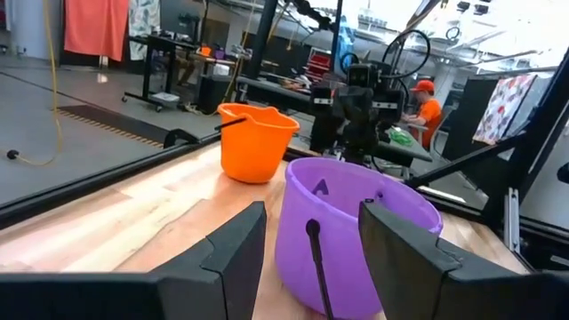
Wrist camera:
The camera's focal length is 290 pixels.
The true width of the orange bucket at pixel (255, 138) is 5.2 in.
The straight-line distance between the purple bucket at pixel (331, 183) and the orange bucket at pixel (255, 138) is 7.1 in.
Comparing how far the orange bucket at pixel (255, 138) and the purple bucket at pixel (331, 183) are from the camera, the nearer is the purple bucket.
